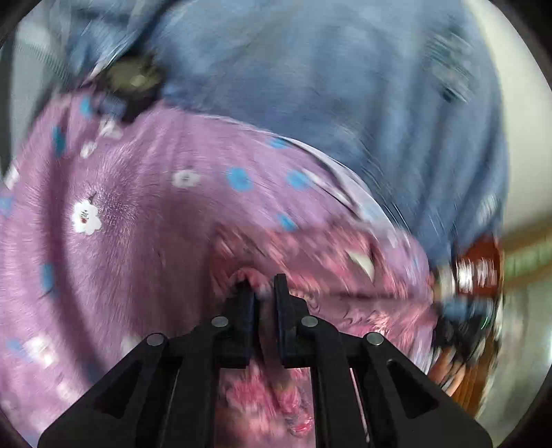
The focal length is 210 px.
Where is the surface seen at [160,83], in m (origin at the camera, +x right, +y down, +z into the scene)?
(-0.094, -0.128, 0.142)

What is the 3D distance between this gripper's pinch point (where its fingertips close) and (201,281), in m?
0.042

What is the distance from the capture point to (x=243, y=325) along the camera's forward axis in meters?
0.076

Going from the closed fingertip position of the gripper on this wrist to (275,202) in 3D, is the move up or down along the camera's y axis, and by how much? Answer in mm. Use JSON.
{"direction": "up", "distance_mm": 56}

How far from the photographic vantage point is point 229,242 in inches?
5.94

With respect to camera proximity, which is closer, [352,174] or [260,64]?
[260,64]

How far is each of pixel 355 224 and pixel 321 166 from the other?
86 mm

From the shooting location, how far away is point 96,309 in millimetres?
87

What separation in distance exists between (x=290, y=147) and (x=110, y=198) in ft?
0.575

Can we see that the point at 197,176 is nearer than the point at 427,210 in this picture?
Yes

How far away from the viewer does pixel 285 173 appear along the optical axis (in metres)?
0.209

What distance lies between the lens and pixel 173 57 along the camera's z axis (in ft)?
0.410

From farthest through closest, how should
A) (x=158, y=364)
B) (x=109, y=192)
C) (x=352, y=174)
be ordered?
(x=352, y=174), (x=109, y=192), (x=158, y=364)

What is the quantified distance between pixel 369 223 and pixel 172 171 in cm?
24.3

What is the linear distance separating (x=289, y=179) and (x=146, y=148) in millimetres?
137

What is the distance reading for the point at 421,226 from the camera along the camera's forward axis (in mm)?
346

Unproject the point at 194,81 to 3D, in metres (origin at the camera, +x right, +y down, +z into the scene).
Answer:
(-0.063, -0.128, 0.150)

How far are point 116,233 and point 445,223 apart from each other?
54.8 centimetres

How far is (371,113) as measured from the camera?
0.179m

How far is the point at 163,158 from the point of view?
0.143 meters

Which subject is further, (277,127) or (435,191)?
(435,191)

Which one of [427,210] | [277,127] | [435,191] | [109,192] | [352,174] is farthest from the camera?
[427,210]

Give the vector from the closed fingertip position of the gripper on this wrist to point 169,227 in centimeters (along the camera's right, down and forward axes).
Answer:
(-6.4, -3.4, 0.2)

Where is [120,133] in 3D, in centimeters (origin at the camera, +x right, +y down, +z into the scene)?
(-11.4, -7.2, 12.7)

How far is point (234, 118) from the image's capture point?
7.40 inches

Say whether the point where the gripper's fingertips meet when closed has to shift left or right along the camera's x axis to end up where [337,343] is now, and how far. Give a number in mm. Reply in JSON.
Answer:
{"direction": "right", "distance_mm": 25}

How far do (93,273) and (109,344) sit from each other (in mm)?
43
